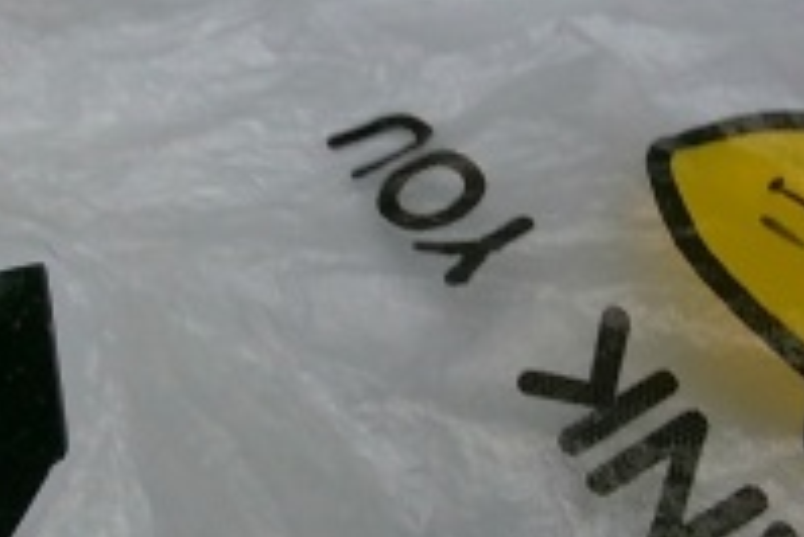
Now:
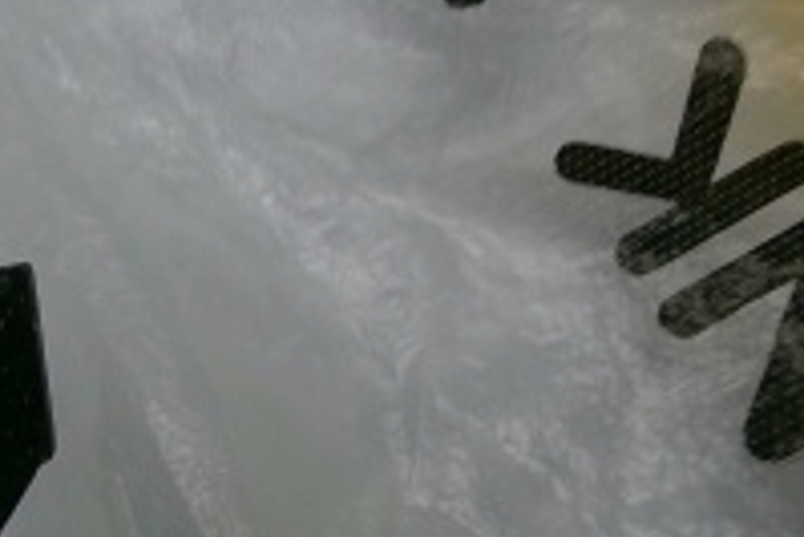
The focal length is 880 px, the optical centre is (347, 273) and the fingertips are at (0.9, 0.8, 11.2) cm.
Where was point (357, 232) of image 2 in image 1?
[391, 428]
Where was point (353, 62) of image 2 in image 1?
[385, 317]
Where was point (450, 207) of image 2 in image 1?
[452, 412]
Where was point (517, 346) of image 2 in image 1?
[497, 503]
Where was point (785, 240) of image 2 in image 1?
[664, 431]
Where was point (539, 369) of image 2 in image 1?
[512, 517]
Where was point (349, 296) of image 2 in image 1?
[388, 472]
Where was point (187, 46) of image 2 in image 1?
[276, 305]
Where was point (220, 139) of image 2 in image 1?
[299, 366]
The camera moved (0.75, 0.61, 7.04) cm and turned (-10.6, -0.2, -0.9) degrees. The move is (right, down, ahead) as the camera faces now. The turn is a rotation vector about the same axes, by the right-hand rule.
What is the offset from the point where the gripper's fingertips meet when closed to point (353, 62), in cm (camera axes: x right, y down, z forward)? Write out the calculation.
Same point in image 1: (385, 317)
Lens distortion: small
Corrected for the turn = (385, 317) rotated by (10.6, 0.2, 0.9) degrees = (389, 154)
Shift in y = 154 − 62 = 92 px
Pixels from centre = 154 − 273 = -119 px
Depth = (focal length × move down − pixels from centre × move ahead) / shift = (880 × 0.61 − (-119) × 7.04) / 92 = (536.8 − (-837.76)) / 92 = 1374.56 / 92 = 14.9 cm
Right of the camera = (x − centre x) × depth / focal length = (353 − 347) × 14.9 / 880 = 0.1 cm
Down from the camera = (y − centre y) × depth / focal length = (62 − 273) × 14.9 / 880 = -3.6 cm
Offset = (right, down, depth) − fingertips = (0.1, -3.6, 14.9) − (0.9, 0.8, 11.2) = (-0.8, -4.4, 3.7) cm
Is that point where the fingertips would close? no
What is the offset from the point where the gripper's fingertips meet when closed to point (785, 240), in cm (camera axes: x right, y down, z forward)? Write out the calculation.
Same point in image 1: (664, 431)
Lens distortion: small
Corrected for the turn = (664, 431) rotated by (10.6, 0.2, 0.9) degrees = (661, 272)
Shift in x = 661 − 785 = -124 px
Pixels from centre = 661 − 347 = 314 px
Depth = (focal length × move right − pixels from centre × move ahead) / shift = (880 × 0.75 − 314 × 7.04) / (-124) = (660 − 2210.56) / (-124) = -1550.56 / (-124) = 12.5 cm
Right of the camera = (x − centre x) × depth / focal length = (785 − 347) × 12.5 / 880 = 6.2 cm
Down from the camera = (y − centre y) × depth / focal length = (240 − 273) × 12.5 / 880 = -0.5 cm
Offset = (right, down, depth) − fingertips = (6.2, -0.5, 12.5) − (0.9, 0.8, 11.2) = (5.3, -1.3, 1.3) cm
Is that point where the fingertips would close? no
